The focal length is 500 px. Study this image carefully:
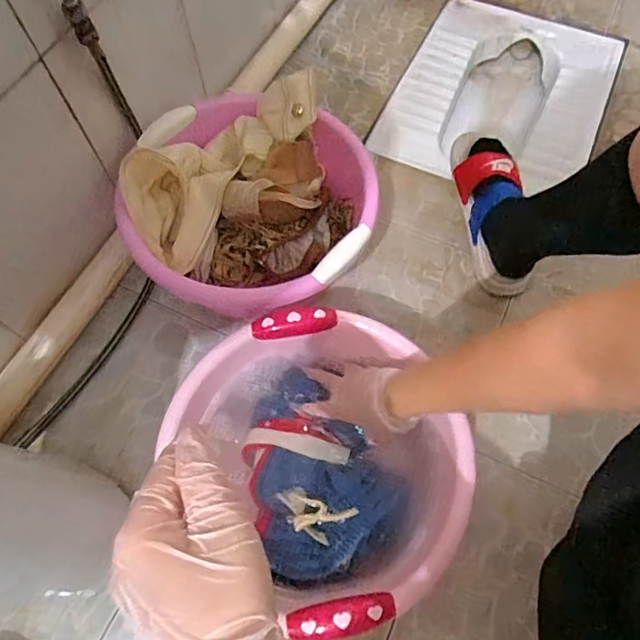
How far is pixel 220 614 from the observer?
197mm

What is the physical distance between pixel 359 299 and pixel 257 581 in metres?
0.574

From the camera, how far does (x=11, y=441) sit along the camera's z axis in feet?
2.092

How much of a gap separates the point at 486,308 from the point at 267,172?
0.374m

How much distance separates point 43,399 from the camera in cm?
67.7

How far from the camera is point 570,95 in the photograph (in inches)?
36.31

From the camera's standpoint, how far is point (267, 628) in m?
0.198

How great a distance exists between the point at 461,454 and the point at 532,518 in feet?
0.634

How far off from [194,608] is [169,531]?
1.36 inches

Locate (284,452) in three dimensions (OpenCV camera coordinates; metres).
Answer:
(-0.042, 0.157, 0.592)

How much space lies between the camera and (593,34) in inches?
38.03

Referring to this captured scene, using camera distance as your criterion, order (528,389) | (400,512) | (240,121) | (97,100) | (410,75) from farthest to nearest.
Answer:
(410,75) > (240,121) > (97,100) > (400,512) > (528,389)

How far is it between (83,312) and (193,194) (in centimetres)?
24.4

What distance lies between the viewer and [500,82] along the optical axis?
3.443 feet

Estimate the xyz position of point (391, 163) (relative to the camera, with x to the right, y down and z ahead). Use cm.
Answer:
(12.3, -26.8, 85.7)

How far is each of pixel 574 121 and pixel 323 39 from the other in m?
0.499

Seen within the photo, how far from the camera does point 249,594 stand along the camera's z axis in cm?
20.3

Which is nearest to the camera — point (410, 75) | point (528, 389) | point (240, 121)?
point (528, 389)

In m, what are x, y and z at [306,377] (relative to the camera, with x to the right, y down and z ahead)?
(-0.017, 0.072, 0.618)

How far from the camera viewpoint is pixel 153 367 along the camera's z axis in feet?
2.326

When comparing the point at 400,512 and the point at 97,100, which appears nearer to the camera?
the point at 400,512

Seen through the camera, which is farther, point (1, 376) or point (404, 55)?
point (404, 55)

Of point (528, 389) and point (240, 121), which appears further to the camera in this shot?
point (240, 121)
